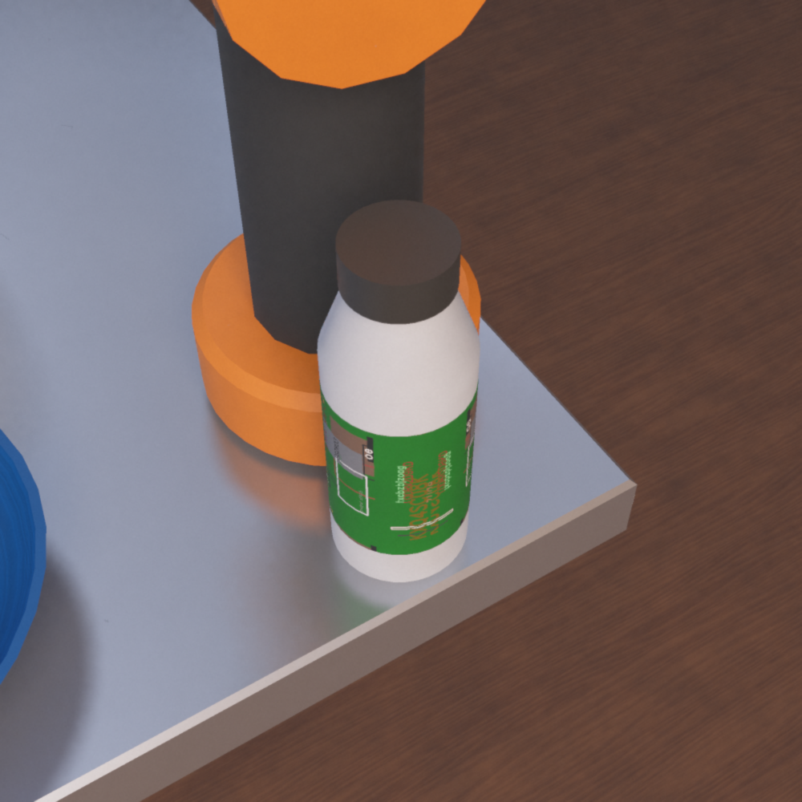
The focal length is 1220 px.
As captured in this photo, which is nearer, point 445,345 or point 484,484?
point 445,345

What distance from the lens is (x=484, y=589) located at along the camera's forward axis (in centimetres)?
38.5

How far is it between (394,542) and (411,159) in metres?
0.109

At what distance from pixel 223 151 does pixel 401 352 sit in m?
0.233

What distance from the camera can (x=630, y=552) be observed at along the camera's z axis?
1366mm

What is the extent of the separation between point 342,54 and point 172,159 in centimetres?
22.8

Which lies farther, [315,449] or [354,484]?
[315,449]

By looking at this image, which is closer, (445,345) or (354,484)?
(445,345)

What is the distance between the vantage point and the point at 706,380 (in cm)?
153.0

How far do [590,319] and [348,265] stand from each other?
134.0cm

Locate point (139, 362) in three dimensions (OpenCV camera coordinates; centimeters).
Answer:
(-9.1, -1.4, 42.6)

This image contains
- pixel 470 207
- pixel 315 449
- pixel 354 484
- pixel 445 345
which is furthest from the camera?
pixel 470 207

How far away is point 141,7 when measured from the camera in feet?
1.866

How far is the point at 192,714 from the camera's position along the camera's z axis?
1.119 ft

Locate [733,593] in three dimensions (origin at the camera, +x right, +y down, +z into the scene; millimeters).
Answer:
(362, 210, 1332)

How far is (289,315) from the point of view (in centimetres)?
37.2

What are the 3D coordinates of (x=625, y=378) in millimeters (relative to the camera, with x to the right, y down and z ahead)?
(281, -29, 1533)

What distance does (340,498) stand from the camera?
1.147ft

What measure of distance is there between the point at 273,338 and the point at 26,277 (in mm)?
123

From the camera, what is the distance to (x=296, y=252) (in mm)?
349

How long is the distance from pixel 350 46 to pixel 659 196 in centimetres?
153.5

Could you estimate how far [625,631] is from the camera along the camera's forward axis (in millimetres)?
1302

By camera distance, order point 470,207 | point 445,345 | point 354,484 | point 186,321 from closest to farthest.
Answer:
1. point 445,345
2. point 354,484
3. point 186,321
4. point 470,207
